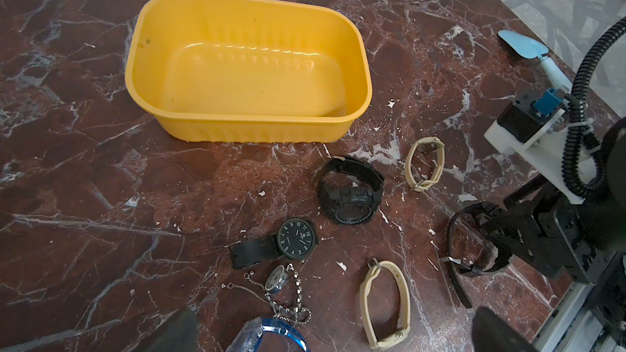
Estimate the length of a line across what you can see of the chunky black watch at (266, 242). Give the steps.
Physical span ≈ 8.5 cm
Edge pixels: (231, 248), (316, 236)
Span in pixels = sqrt((316 - 231)^2 + (248 - 236)^2) = 86 px
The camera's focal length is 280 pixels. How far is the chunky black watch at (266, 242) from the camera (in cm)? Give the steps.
Distance from the camera = focal length * physical span / span in pixels = 280 * 8.5 / 86 = 27.7 cm
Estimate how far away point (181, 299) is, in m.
0.250
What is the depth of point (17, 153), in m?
0.268
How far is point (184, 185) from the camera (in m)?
0.291
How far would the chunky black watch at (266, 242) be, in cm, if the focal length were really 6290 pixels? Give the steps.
Distance from the camera = focal length * physical span / span in pixels = 6290 * 8.5 / 86 = 621.7 cm
